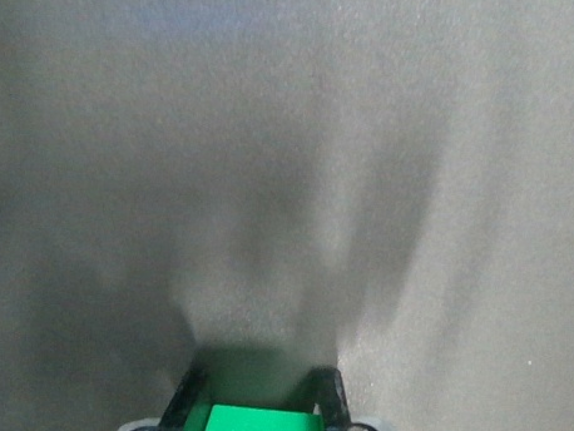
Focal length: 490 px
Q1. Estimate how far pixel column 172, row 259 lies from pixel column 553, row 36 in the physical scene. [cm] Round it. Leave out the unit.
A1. 12

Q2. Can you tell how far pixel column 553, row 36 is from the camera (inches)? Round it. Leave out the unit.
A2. 5

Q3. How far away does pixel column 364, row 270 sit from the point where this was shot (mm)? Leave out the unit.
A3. 148

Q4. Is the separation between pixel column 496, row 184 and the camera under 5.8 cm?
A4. No.

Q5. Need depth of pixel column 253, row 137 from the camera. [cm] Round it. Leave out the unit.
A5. 14

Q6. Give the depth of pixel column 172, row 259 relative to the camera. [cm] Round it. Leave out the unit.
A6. 14

